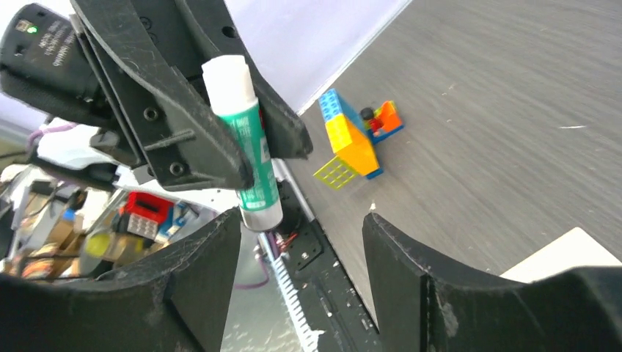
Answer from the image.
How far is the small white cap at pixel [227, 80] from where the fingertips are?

around 2.7 in

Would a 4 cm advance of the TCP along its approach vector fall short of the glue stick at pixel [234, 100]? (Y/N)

N

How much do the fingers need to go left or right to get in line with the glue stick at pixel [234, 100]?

left by 1.0 in

